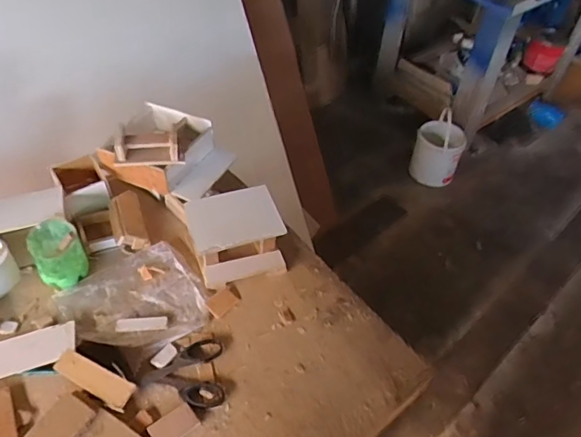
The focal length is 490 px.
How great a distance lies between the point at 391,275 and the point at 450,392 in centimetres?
58.1

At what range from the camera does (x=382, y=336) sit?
63.7cm

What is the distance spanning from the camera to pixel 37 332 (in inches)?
23.07

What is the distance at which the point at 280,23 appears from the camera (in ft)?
5.699

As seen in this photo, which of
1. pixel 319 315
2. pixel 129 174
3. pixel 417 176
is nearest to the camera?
pixel 319 315

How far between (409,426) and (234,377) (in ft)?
3.366

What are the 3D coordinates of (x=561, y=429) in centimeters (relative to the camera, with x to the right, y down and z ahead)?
(84.3, 65.6, 152.8)

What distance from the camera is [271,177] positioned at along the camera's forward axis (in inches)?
62.07

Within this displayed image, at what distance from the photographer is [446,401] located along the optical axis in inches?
61.68

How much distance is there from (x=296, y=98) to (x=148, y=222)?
1.175 meters

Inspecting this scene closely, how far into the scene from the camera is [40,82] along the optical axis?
1050mm

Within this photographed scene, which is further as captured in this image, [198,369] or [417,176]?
[417,176]

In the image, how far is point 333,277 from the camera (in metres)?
0.700

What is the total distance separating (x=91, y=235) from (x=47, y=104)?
48.5 cm

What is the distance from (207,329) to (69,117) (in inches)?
26.60

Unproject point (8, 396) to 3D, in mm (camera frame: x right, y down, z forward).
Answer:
(-306, 193, 533)

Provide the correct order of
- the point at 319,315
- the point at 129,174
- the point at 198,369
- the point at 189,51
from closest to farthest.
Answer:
the point at 198,369
the point at 319,315
the point at 129,174
the point at 189,51

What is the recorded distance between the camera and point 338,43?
256.1 centimetres

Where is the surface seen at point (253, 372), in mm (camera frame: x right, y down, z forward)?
(-44, 184, 587)

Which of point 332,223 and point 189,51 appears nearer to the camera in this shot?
point 189,51

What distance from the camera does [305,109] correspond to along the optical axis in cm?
183.8

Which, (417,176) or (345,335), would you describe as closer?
(345,335)

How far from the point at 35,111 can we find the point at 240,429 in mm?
828
